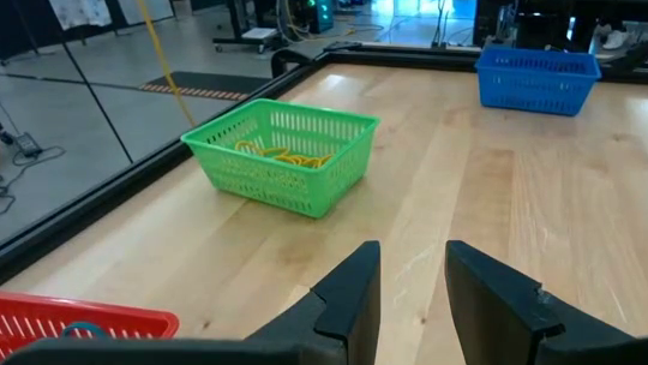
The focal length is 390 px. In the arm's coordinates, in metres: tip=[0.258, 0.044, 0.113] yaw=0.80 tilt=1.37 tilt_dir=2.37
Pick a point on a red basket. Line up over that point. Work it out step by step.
Red basket: pixel (31, 318)
Going straight down, the gripper lands: below the picture
Offset right in the picture ≈ -0.188 m
Offset up in the picture ≈ 0.050 m
Picture right, in the arm's axes = (cos(yaw), sin(yaw)) = (cos(0.80), sin(0.80)) = (0.697, 0.717)
Picture up, in the arm's axes = (-sin(yaw), cos(yaw)) = (-0.717, 0.697)
Move = offset right × picture right + offset up × picture up = -0.188 × (0.697, 0.717) + 0.050 × (-0.717, 0.697) = (-0.167, -0.100) m
New position = tip + move = (0.258, 0.044) + (-0.167, -0.100) = (0.091, -0.056) m
Distance to move = √((-0.167)² + (-0.100)²) = 0.195 m
Lined up already (within 0.02 m)? 0.195 ≥ 0.02, so no
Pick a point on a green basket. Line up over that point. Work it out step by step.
Green basket: pixel (319, 132)
Going straight down, the gripper lands: below the picture
Offset right in the picture ≈ -0.073 m
Offset up in the picture ≈ 0.296 m
Picture right, in the arm's axes = (cos(yaw), sin(yaw)) = (cos(0.80), sin(0.80)) = (0.697, 0.717)
Picture up, in the arm's axes = (-sin(yaw), cos(yaw)) = (-0.717, 0.697)
Move = offset right × picture right + offset up × picture up = -0.073 × (0.697, 0.717) + 0.296 × (-0.717, 0.697) = (-0.263, 0.154) m
New position = tip + move = (0.258, 0.044) + (-0.263, 0.154) = (-0.005, 0.198) m
Distance to move = √((-0.263)² + 0.154²) = 0.305 m
Lined up already (within 0.02 m)? 0.305 ≥ 0.02, so no
